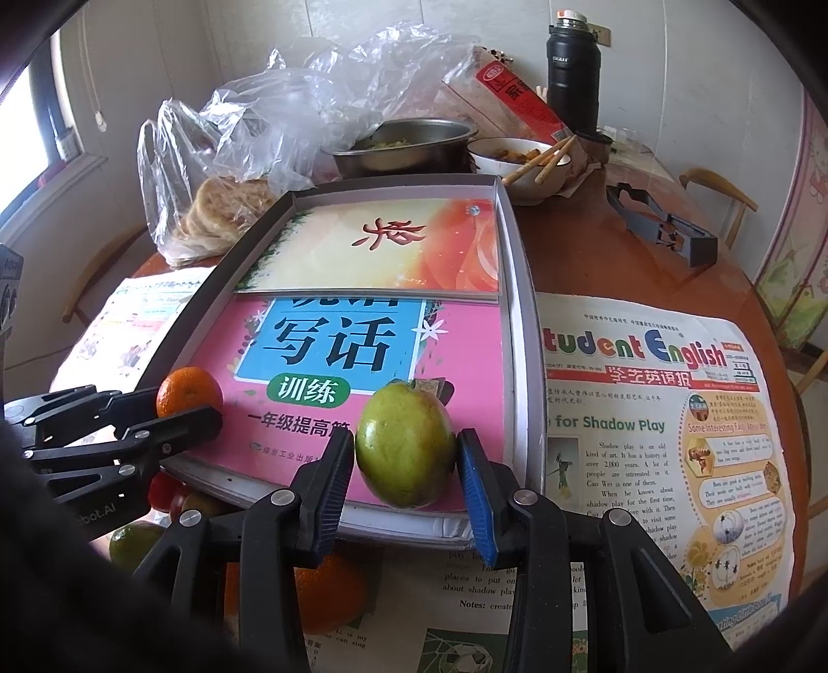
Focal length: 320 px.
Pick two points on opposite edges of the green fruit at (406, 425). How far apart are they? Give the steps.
Real size ≈ 4.8 cm
Edges: (406, 381), (406, 509)
Size in the image = 509 − 381 = 128 px
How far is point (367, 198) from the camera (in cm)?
29.4
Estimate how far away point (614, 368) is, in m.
0.165
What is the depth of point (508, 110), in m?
0.322
